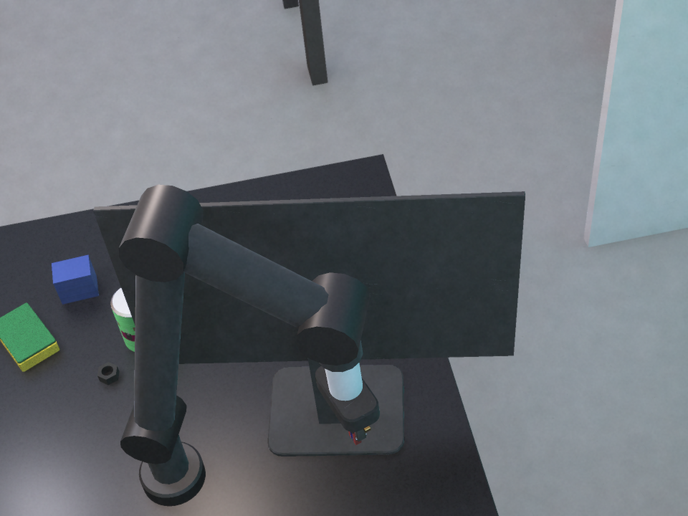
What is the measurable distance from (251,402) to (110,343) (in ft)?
0.96

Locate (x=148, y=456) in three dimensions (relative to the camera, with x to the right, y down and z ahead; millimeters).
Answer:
(-287, 292, 1567)

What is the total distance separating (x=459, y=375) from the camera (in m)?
2.58

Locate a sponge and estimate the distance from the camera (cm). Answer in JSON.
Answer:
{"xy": [26, 337], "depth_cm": 186.9}

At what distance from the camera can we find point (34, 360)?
1858 mm

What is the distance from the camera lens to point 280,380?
1794mm

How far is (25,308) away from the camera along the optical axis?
1914mm

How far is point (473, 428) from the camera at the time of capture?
2483 mm

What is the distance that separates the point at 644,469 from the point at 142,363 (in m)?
1.39

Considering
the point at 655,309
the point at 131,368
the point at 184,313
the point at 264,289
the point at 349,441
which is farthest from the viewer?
the point at 655,309

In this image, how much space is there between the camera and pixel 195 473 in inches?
65.36

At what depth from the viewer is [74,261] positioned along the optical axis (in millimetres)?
1940

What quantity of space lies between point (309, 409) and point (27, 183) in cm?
171.4

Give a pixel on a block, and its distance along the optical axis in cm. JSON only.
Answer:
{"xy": [74, 279], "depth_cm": 191.6}

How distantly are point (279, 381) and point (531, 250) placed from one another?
48.00 inches

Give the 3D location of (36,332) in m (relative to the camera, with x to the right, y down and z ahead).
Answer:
(-0.539, 0.131, 1.875)

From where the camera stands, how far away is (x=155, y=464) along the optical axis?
5.275ft

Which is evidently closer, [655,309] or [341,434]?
[341,434]

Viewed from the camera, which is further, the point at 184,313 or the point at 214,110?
the point at 214,110
